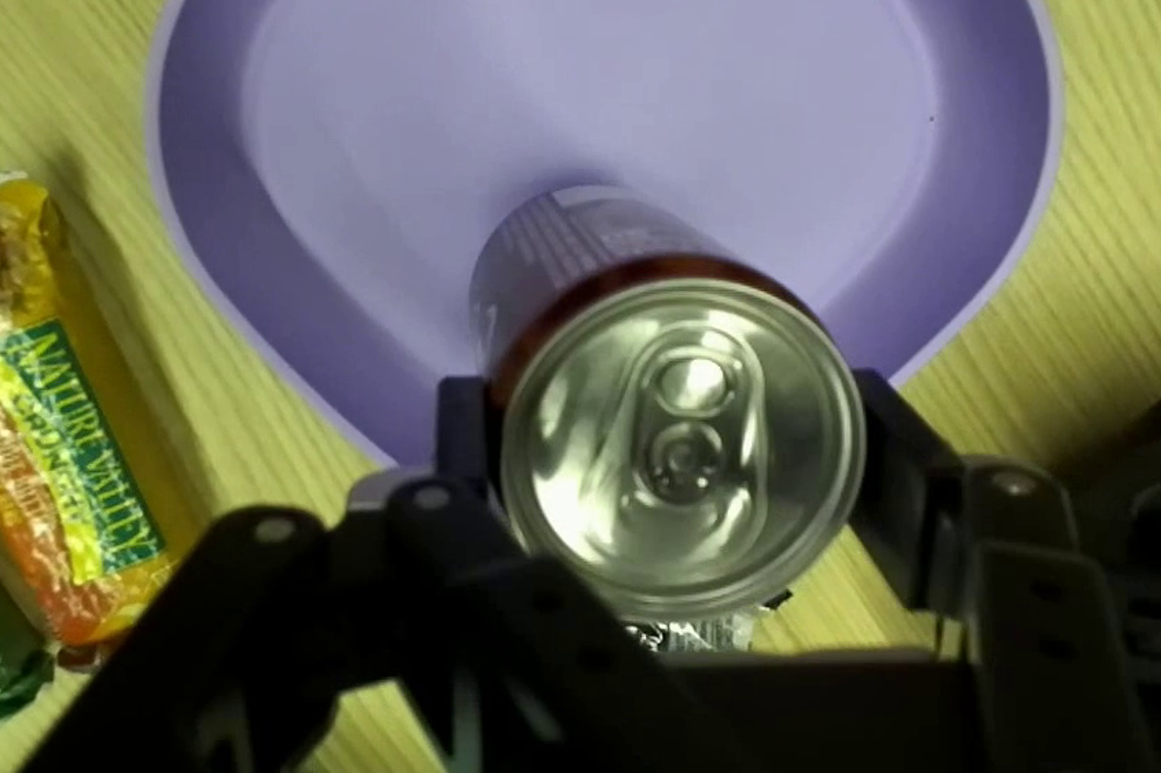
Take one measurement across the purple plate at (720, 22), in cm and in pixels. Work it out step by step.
True size ≈ 20.4 cm
Edges: (150, 151), (1055, 151)
Size in the image = 1055 - 150 = 905 px
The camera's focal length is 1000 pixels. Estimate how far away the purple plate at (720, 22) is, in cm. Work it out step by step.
Distance from the camera = focal length × true size / size in the image = 1000 × 20.4 / 905 = 22.5 cm
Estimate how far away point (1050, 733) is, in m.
0.075
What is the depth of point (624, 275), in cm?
15.1
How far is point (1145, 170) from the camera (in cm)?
26.3
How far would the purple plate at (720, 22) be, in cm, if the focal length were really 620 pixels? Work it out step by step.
Distance from the camera = focal length × true size / size in the image = 620 × 20.4 / 905 = 14.0 cm
